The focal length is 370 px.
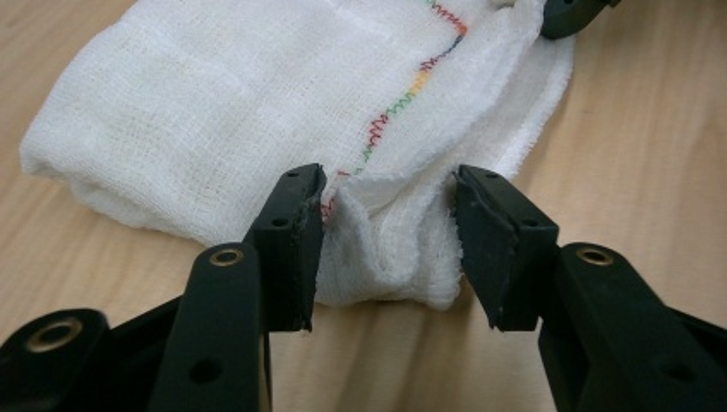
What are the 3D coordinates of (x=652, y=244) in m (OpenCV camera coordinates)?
(0.085, 0.011, 0.108)

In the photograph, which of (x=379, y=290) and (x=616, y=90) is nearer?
(x=379, y=290)

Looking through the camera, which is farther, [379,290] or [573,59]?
[573,59]

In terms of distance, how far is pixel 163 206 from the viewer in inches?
4.01

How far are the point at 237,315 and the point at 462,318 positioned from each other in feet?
0.22

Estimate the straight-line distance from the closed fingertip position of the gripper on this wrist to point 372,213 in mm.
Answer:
15

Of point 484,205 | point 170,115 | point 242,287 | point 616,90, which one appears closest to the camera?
point 242,287

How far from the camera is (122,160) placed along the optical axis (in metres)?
0.10

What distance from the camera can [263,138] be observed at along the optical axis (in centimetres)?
10.7

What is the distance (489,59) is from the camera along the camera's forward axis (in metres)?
0.11

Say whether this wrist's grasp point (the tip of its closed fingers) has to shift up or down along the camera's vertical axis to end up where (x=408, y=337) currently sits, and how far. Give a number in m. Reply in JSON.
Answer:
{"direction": "down", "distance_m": 0.034}

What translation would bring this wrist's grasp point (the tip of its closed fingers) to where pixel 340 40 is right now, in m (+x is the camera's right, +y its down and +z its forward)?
(-0.018, -0.057, 0.012)

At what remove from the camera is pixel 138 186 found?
4.01 inches

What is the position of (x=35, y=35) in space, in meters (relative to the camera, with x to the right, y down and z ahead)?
(-0.155, -0.081, 0.175)

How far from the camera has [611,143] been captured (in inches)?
4.89

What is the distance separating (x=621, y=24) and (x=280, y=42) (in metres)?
0.13

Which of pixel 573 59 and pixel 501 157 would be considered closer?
pixel 501 157

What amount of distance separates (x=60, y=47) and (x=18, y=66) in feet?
0.06

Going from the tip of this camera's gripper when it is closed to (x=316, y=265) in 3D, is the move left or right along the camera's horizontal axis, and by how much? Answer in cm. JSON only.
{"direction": "left", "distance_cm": 2.1}

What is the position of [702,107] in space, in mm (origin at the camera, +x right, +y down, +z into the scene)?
(117, -34, 127)

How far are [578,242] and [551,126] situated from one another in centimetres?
6.8

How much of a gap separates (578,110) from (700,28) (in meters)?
0.07

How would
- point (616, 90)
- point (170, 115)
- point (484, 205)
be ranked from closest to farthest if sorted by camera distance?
point (484, 205), point (170, 115), point (616, 90)

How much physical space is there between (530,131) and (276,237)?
0.277 ft

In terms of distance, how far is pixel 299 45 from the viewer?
0.12 metres

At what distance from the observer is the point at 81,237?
12.5cm

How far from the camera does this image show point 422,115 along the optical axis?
0.349 feet
